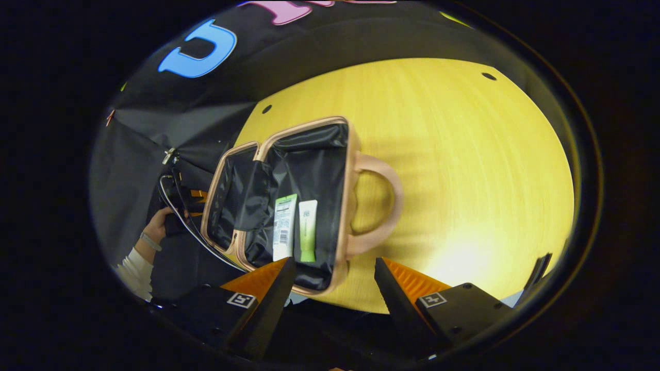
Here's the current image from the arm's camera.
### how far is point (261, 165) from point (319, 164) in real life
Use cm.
Somewhere around 13.4 cm.

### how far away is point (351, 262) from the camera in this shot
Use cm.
Somewhere near 23.9 cm.

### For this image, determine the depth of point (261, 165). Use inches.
Roughly 13.4 in from the viewpoint.

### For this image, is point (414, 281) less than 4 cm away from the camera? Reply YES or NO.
NO

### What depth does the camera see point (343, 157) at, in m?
Looks like 0.300 m.

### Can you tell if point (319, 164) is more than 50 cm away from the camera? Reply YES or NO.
NO

